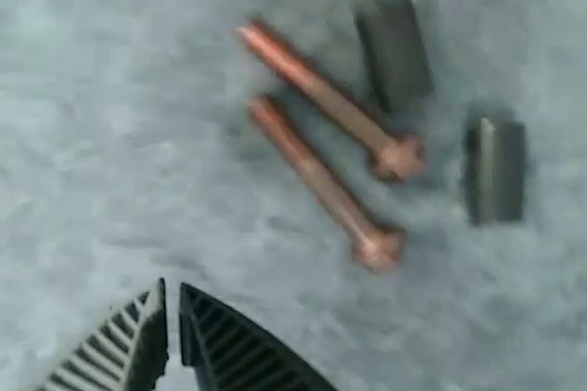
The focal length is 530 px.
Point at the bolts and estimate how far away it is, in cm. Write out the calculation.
Location: (320, 182)
Opposite edges: (248, 107), (394, 262)
Size in pixels = √((394 - 248)² + (262 - 107)²) = 213 px
Real size ≈ 7.4 cm
Distance from the camera = focal length × real size / size in pixels = 530 × 7.4 / 213 = 18.4 cm
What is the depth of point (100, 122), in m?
0.186
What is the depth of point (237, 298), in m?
0.194
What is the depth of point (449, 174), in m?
0.190
